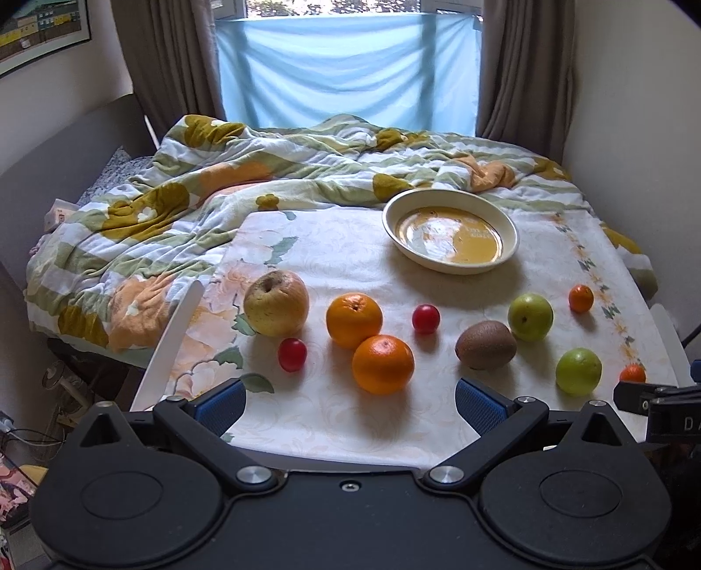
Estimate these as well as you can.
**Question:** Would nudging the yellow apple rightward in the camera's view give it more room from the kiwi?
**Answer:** No

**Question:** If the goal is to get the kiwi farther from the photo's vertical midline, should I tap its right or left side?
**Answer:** Left

